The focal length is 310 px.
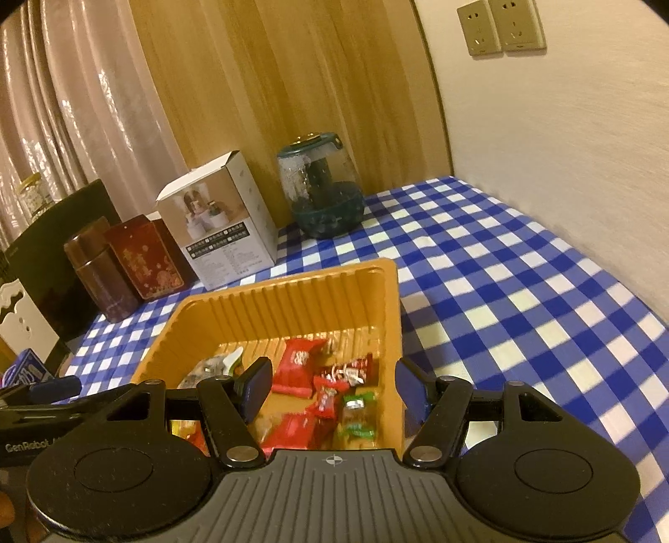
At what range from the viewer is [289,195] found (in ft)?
1.585

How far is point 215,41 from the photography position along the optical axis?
0.392 m

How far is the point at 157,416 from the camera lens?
6.4 centimetres

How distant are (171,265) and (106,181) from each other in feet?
3.973

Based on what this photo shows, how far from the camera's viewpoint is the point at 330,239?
1.702 ft

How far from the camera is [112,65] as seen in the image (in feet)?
2.884

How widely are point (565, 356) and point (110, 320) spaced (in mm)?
724

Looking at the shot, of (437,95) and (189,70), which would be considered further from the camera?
(437,95)

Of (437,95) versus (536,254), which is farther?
(437,95)

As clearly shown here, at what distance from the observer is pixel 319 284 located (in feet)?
1.045

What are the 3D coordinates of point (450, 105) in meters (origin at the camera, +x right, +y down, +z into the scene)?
(0.223, -0.350, 0.493)

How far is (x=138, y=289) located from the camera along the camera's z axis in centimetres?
52.1

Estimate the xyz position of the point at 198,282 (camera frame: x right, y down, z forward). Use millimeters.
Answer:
(-254, -13, 550)

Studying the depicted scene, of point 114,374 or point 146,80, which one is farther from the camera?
point 146,80

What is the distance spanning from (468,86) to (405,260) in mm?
329

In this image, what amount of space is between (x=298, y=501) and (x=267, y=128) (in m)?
0.577

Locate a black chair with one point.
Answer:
[54,259]

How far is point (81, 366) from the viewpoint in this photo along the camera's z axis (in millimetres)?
428
